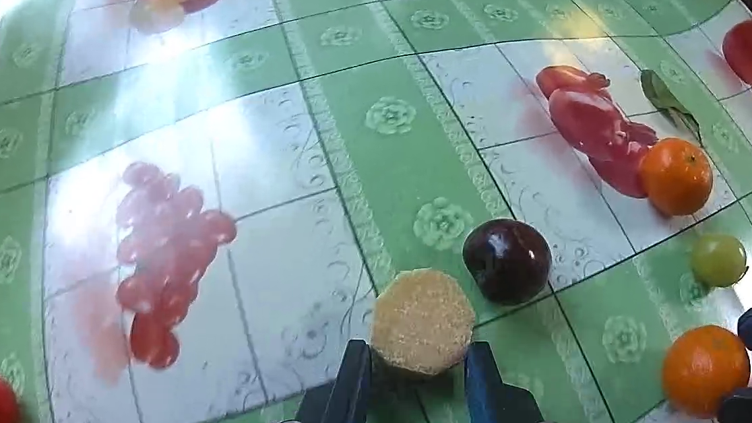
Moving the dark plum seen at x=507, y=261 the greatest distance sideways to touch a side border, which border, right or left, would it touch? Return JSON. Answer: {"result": "left"}
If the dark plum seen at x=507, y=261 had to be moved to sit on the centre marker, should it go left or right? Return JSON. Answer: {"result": "left"}
